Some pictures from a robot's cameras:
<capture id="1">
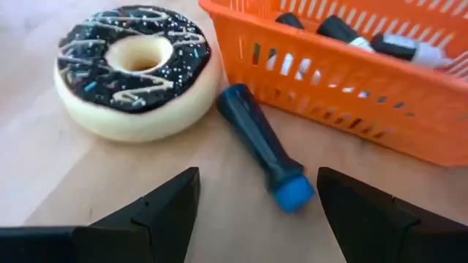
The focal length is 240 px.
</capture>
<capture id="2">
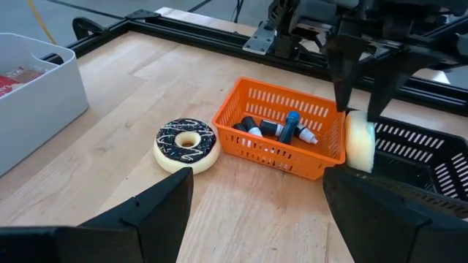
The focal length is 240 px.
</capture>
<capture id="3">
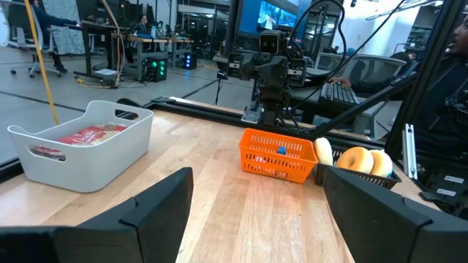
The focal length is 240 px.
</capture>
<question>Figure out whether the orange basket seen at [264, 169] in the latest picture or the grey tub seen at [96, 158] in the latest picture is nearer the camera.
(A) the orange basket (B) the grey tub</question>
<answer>B</answer>
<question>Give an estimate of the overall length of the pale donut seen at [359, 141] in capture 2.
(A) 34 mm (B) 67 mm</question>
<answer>B</answer>
